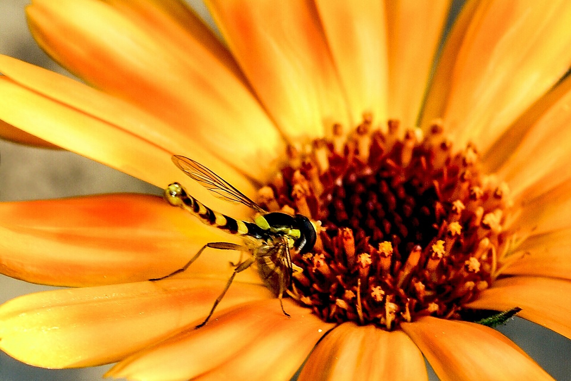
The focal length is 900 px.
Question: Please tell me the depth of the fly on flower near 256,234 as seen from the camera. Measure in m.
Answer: 0.057

